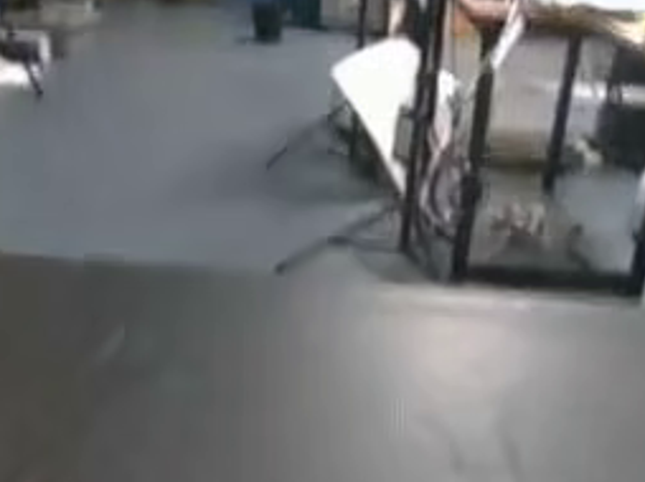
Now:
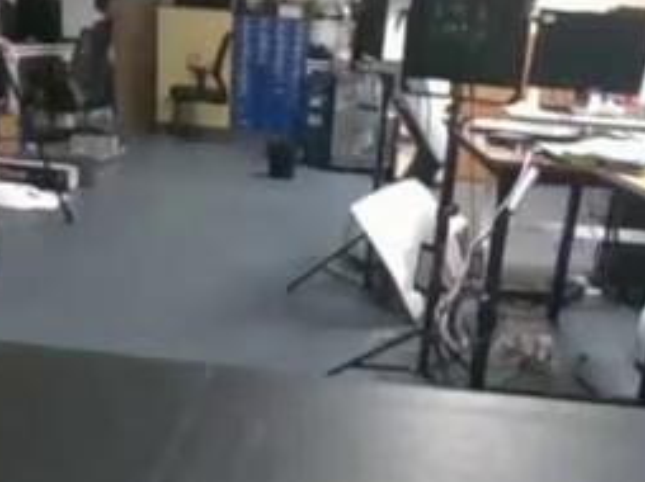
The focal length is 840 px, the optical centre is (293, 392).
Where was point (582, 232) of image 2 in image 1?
[582, 90]
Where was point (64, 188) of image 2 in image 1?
[35, 60]
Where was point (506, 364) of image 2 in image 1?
[495, 237]
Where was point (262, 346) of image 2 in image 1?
[239, 224]
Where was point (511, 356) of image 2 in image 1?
[501, 229]
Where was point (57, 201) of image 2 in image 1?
[25, 74]
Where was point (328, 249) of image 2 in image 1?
[314, 118]
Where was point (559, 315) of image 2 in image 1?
[555, 183]
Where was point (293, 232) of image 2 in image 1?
[277, 100]
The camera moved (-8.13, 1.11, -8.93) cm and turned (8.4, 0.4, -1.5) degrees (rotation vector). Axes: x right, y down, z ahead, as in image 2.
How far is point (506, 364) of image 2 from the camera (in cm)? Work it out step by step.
Same point in image 1: (495, 237)
Lens distortion: small
Without the rotation = (495, 237) rotated by (-8.4, -0.4, 1.5) degrees = (488, 367)
Parallax in x = 488 - 506 = -18 px
Pixels from centre = 488 - 293 = 195 px
Depth = (focal length × move right - pixels from centre × move ahead) / parallax = (840 × (-8.13) - 195 × (-8.93)) / (-18) = (-6829.2 - (-1741.35)) / (-18) = -5087.85 / (-18) = 282.7 cm
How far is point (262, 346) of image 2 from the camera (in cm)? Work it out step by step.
Same point in image 1: (239, 224)
Lens distortion: small
Without the rotation = (239, 224) rotated by (-8.4, -0.4, 1.5) degrees = (237, 348)
Parallax in x = 237 - 262 = -25 px
Pixels from centre = 237 - 293 = -56 px
Depth = (focal length × move right - pixels from centre × move ahead) / parallax = (840 × (-8.13) - (-56) × (-8.93)) / (-25) = (-6829.2 - 500.08) / (-25) = -7329.28 / (-25) = 293.2 cm
